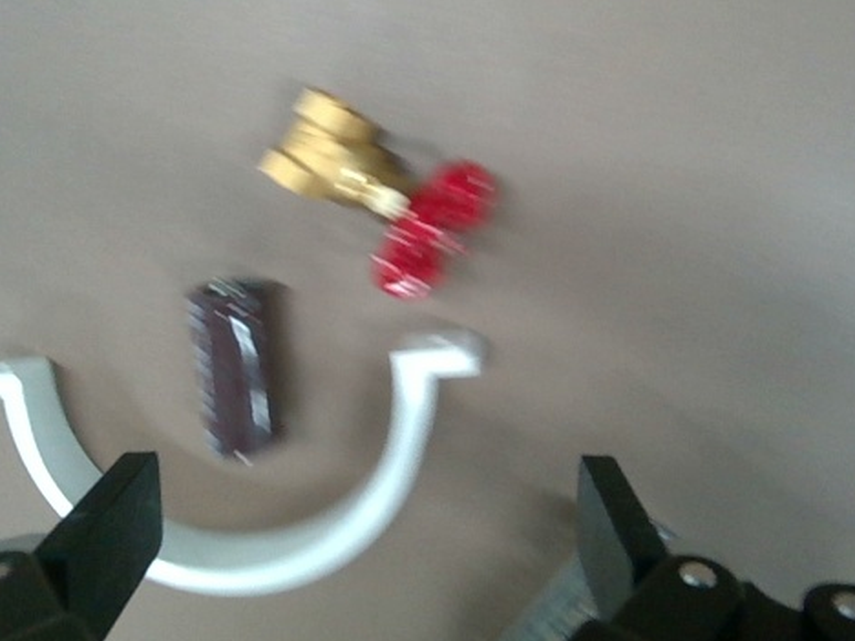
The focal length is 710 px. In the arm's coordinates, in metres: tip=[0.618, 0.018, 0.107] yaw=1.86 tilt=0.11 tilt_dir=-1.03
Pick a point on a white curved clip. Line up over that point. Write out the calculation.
White curved clip: at (282, 546)
Spot straight below the gripper: (408, 374)
Error right in the picture ≈ -0.054 m
Error up in the picture ≈ -0.076 m
Picture right, in the arm's axes = (cos(yaw), sin(yaw)) = (cos(1.86), sin(1.86)) = (-0.285, 0.958)
Picture up, in the arm's axes = (-sin(yaw), cos(yaw)) = (-0.958, -0.285)
Move = error right × picture right + error up × picture up = -0.054 × (-0.285, 0.958) + (-0.076) × (-0.958, -0.285) = (0.088, -0.030) m
Target = tip + move = (0.618, 0.018) + (0.088, -0.030) = (0.706, -0.012) m
Distance to move = √(0.088² + (-0.030)²) = 0.093 m
Lined up before moving (within 0.02 m)? 0.093 ≥ 0.02, so no
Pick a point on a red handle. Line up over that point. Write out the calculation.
Red handle: at (455, 198)
Spot straight below the gripper: (408, 374)
Error right in the picture ≈ 0.018 m
Error up in the picture ≈ 0.063 m
Picture right, in the arm's axes = (cos(yaw), sin(yaw)) = (cos(1.86), sin(1.86)) = (-0.285, 0.958)
Picture up, in the arm's axes = (-sin(yaw), cos(yaw)) = (-0.958, -0.285)
Move = error right × picture right + error up × picture up = 0.018 × (-0.285, 0.958) + 0.063 × (-0.958, -0.285) = (-0.065, -0.001) m
Target = tip + move = (0.618, 0.018) + (-0.065, -0.001) = (0.553, 0.017) m
Distance to move = √((-0.065)² + (-0.001)²) = 0.065 m
Lined up before moving (within 0.02 m)? 0.065 ≥ 0.02, so no
